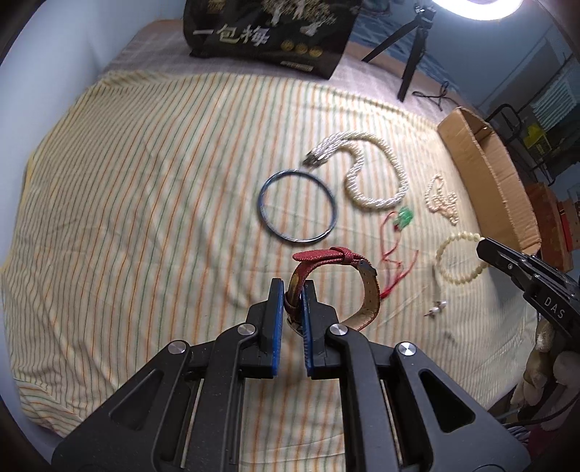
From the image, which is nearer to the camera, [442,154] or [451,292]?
[451,292]

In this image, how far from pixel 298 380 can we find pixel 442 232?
221mm

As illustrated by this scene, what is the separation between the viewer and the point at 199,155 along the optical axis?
0.185 metres

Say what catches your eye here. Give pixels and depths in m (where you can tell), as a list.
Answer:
- red leather watch strap (337, 287): 0.175 m
- thick twisted white pearl necklace (366, 171)
- yellow striped cloth (145, 218): 0.155 m
- thin blue bangle (296, 205)

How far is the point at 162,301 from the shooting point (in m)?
0.142

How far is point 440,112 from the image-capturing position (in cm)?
34.7

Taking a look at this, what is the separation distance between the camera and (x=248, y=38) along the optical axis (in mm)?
221

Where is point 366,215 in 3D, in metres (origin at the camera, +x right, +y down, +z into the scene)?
(0.073, -0.013, 0.205)

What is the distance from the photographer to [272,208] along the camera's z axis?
0.185 meters

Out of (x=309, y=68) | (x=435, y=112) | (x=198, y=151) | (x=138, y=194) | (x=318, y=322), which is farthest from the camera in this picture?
(x=435, y=112)

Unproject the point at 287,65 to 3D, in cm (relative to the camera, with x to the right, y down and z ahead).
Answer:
(-0.5, -23.7, 26.1)

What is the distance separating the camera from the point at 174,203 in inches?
6.53

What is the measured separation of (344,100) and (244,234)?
22.8cm

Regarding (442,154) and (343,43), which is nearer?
(343,43)

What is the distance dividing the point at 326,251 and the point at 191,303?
10.4cm

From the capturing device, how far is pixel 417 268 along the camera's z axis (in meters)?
0.197

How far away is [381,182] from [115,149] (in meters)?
0.285

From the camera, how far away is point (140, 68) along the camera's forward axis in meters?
0.216
